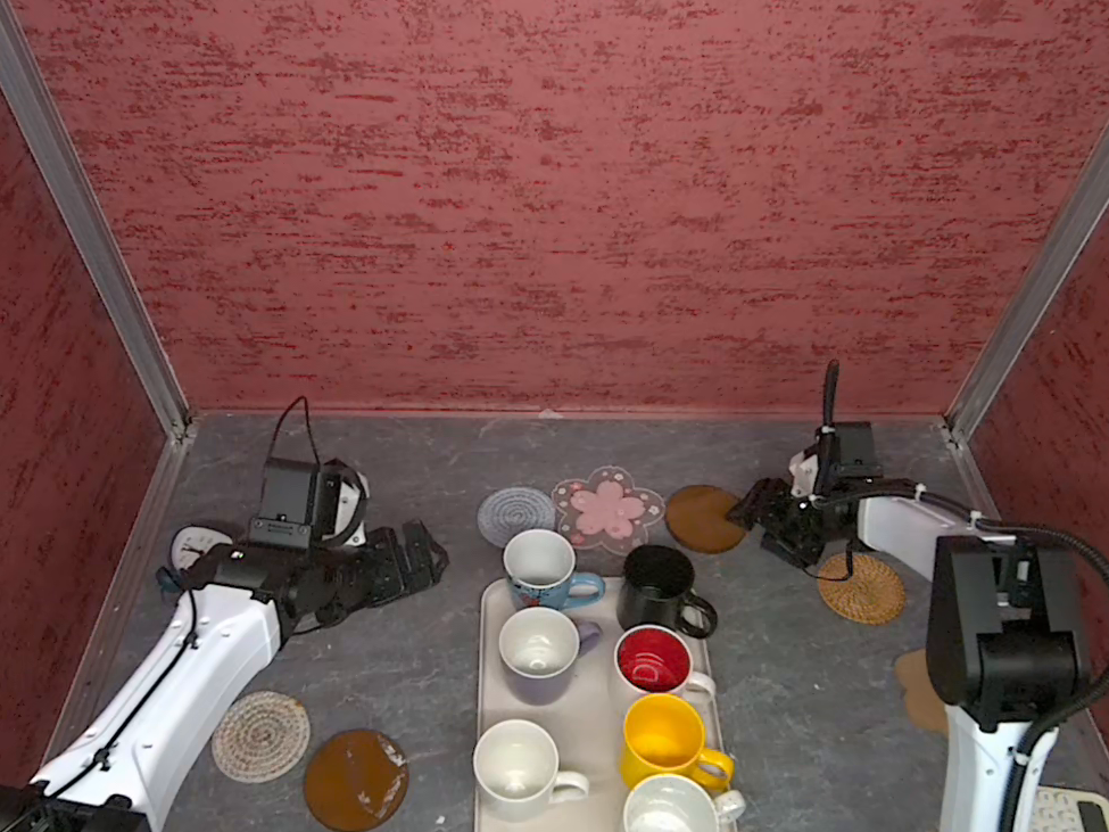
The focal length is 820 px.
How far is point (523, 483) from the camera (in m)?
1.16
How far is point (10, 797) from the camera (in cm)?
43.0
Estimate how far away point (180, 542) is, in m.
1.04
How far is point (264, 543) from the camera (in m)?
0.66
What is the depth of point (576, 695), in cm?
95.5
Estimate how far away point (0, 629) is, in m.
0.88
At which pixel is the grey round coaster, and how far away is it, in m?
(504, 513), 1.119 m
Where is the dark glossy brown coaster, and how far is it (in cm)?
(356, 781), 88.8 cm
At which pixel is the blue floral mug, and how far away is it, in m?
(539, 562), 1.002 m
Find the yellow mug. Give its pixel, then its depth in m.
(662, 735), 0.895 m
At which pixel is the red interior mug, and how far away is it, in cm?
(651, 658), 95.6 cm
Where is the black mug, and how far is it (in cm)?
(655, 577), 95.4 cm
